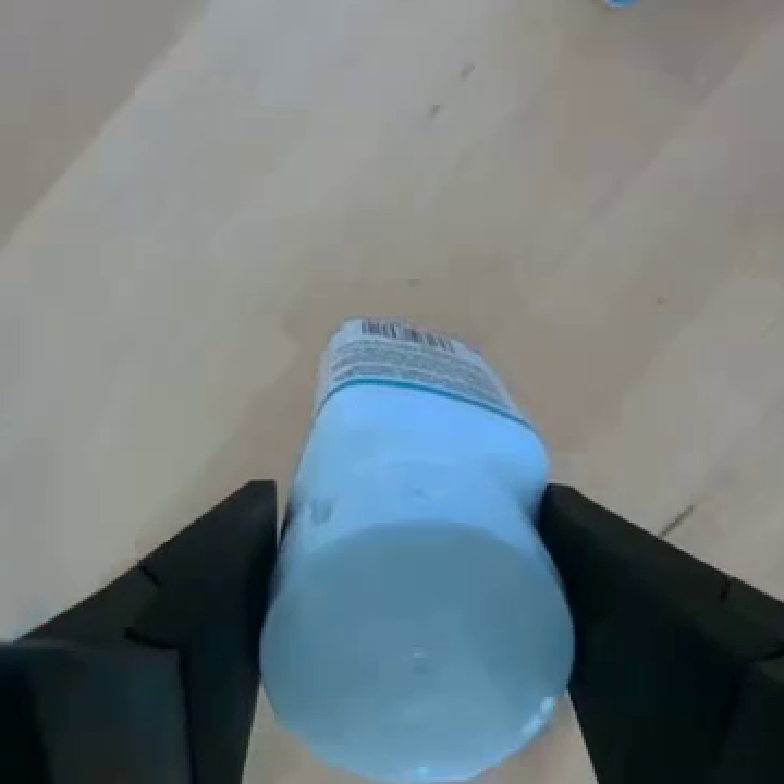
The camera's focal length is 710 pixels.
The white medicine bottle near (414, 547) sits 1.0 inches from the gripper's fingertips.
